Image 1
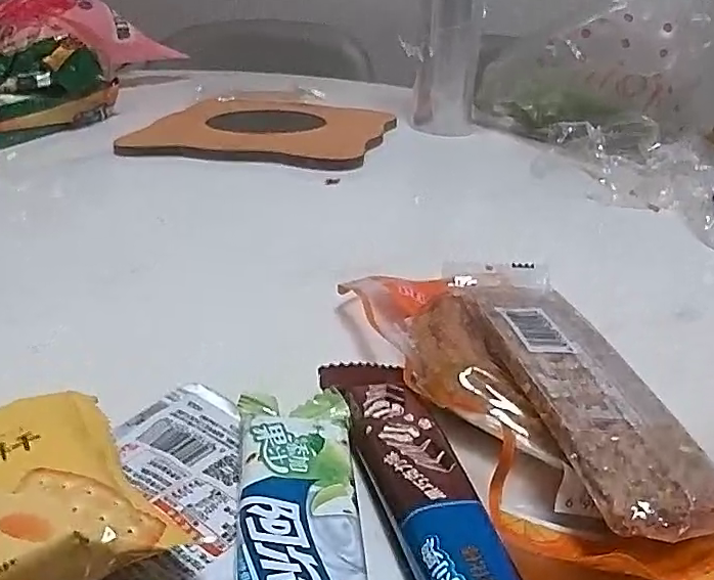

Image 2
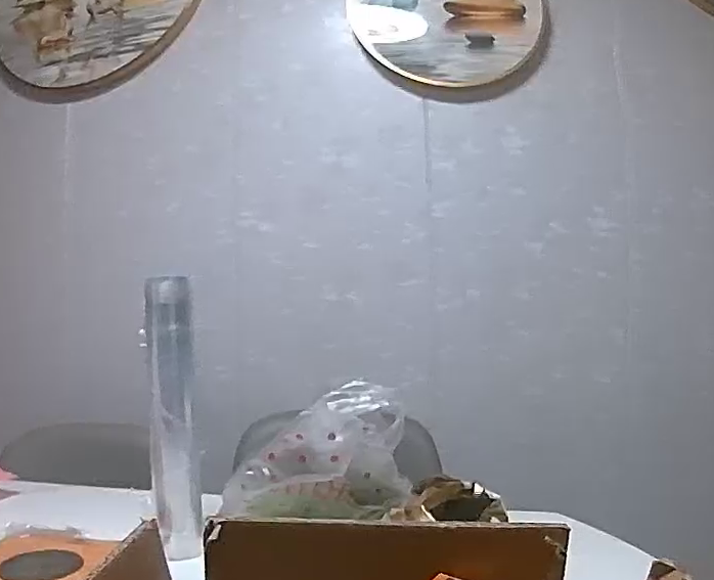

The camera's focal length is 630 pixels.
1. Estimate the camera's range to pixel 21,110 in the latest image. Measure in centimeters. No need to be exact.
135cm
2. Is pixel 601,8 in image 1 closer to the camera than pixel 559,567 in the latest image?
no
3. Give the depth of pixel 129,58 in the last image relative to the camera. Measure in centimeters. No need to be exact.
131cm
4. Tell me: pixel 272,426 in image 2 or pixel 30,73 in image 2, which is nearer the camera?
pixel 272,426 in image 2
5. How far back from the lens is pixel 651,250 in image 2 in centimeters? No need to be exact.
119cm
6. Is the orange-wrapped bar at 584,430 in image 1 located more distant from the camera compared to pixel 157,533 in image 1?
yes
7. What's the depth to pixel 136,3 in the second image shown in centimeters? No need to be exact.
131cm
